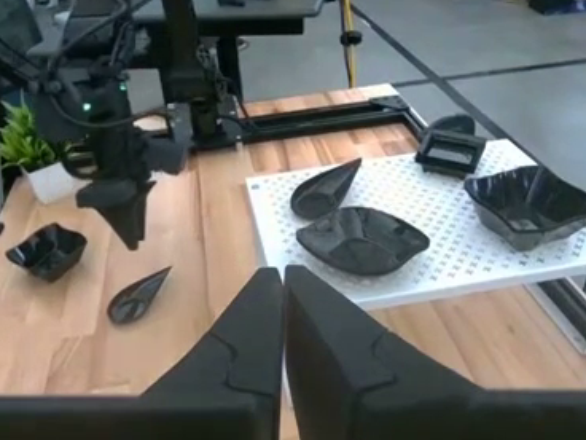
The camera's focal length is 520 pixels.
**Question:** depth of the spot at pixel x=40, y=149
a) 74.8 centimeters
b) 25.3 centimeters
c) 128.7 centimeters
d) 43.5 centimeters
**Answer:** a

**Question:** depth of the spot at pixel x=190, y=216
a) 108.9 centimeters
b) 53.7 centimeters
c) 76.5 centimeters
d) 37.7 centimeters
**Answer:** c

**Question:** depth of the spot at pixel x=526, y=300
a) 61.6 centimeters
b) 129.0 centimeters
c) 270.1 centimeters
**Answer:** a

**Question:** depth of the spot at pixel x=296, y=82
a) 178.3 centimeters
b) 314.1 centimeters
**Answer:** b

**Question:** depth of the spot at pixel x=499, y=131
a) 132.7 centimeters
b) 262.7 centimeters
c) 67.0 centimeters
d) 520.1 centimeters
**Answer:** b

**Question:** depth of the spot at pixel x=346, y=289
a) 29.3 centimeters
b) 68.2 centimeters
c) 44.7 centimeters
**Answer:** c

